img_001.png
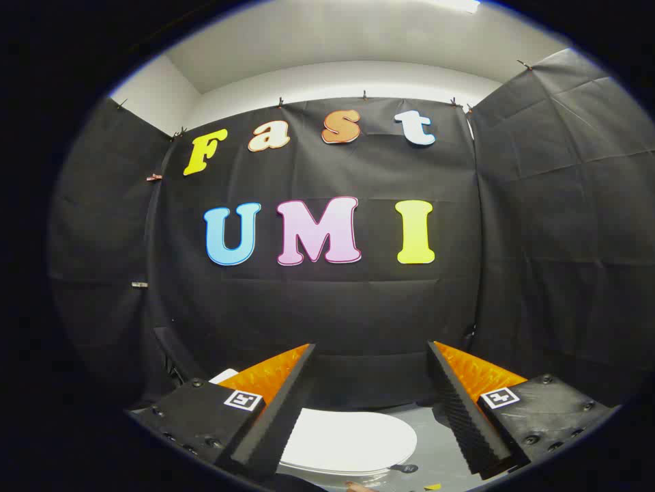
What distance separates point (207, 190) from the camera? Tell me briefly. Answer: Roughly 110.2 cm.
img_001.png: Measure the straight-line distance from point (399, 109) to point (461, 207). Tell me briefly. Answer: Around 77.3 cm, point to point.
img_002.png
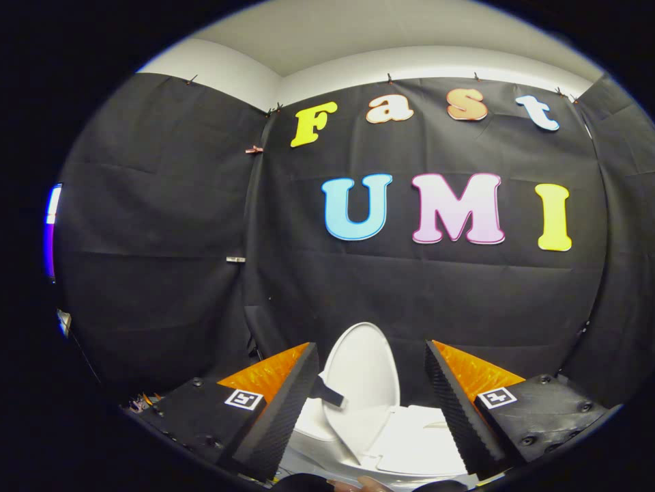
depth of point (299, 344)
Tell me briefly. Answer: 112.9 cm, roughly.
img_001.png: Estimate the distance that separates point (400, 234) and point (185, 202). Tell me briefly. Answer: Looks like 120.6 cm.
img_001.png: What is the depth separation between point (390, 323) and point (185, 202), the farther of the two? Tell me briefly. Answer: About 27.4 cm further away.
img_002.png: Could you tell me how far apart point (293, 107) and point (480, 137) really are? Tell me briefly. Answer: Estimated: 128.4 cm.
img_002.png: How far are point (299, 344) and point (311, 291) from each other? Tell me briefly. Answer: Best guess: 37.6 cm.
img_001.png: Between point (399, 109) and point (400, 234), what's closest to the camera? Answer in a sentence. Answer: Point (400, 234) sits closer.
